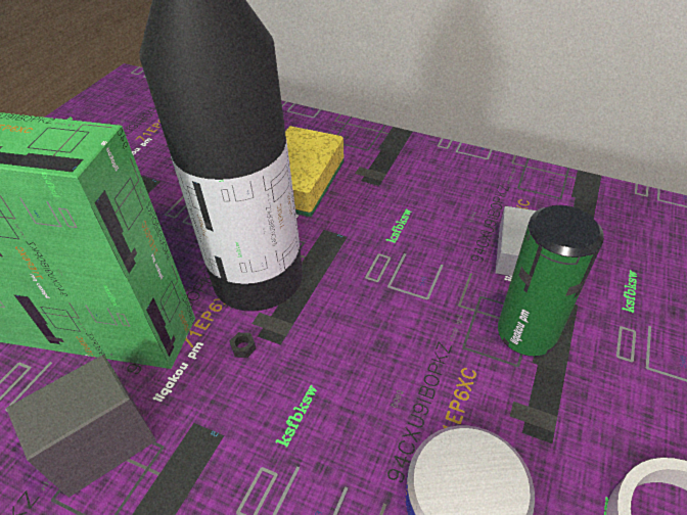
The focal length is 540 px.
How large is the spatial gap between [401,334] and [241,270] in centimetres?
15.1

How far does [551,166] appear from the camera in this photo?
64.3cm

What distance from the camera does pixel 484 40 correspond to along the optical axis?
2.850 ft

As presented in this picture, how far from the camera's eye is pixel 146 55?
1.136ft

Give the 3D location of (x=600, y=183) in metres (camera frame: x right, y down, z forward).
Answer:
(0.301, -0.087, 0.619)

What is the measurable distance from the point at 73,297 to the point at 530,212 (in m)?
0.419

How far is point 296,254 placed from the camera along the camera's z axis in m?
0.498

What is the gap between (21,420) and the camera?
36.5cm

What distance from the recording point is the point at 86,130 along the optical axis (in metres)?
0.348

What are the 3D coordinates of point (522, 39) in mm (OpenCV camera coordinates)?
(284, -344, 841)

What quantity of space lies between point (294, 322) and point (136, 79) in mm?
512

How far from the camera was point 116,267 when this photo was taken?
37.3 cm

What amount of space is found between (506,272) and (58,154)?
1.275ft

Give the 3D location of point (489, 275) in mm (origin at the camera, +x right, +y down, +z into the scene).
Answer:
(144, 18, 527)

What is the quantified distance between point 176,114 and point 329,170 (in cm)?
26.9

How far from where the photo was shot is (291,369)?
1.518ft

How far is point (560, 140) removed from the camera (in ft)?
3.052

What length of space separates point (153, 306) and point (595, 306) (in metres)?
0.389
